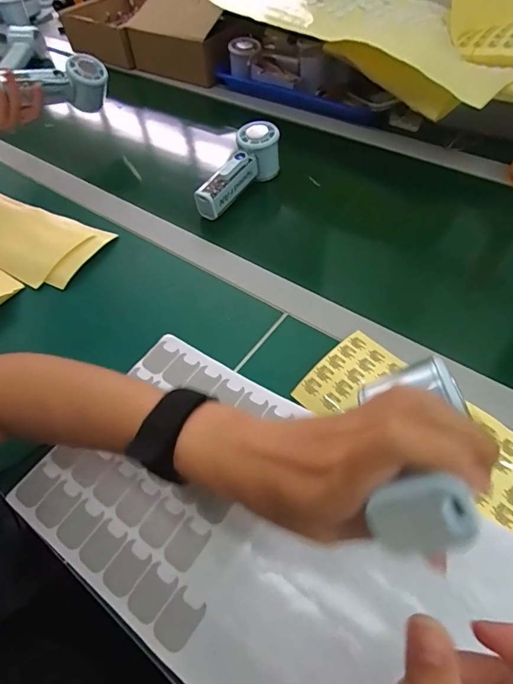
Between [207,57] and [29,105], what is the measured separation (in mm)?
317

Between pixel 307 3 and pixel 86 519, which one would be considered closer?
pixel 86 519

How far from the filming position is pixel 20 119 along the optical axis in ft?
2.04

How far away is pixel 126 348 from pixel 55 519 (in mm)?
193

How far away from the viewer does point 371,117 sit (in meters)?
0.65

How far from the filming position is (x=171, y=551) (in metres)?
0.30

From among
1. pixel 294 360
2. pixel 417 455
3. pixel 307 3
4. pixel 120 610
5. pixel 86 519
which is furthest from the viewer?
pixel 307 3

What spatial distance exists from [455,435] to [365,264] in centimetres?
61.5

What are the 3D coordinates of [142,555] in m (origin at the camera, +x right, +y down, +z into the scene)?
(-0.083, 0.156, 0.303)

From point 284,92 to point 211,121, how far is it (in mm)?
138

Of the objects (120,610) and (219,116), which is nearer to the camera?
(120,610)

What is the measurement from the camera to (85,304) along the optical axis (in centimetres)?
48.7

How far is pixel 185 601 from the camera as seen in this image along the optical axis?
0.28 m

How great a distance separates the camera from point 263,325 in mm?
441

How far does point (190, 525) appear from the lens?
1.017 ft

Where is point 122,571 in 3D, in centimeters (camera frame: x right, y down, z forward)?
(-9.6, 16.5, 29.7)

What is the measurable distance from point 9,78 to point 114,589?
0.65 meters

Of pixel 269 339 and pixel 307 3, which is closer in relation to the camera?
pixel 269 339

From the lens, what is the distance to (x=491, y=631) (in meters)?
0.18

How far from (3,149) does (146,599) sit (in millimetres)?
701

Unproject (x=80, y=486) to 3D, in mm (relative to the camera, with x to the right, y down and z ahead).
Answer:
(-143, 118, 337)

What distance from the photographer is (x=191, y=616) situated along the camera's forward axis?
0.899 ft

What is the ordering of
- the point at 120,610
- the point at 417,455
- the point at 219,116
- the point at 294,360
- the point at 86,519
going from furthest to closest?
the point at 219,116
the point at 294,360
the point at 86,519
the point at 120,610
the point at 417,455
